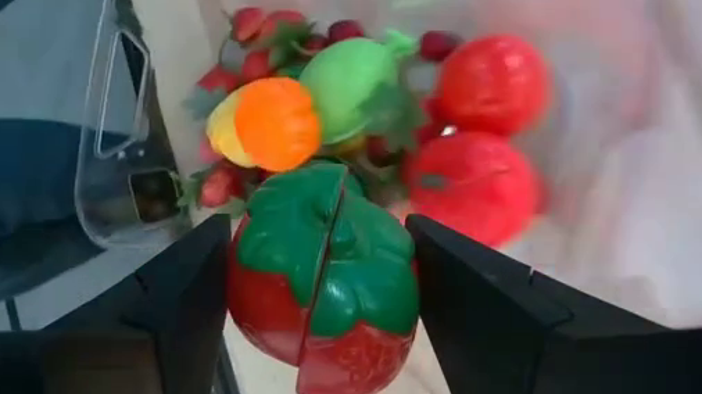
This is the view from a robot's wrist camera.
Operator: How far should the jaws open to grab the tomato at (x=493, y=88)?
Robot: around 5.2 cm
Operator: Camera distance of the tomato at (x=493, y=88)?
Robot: around 22.0 cm
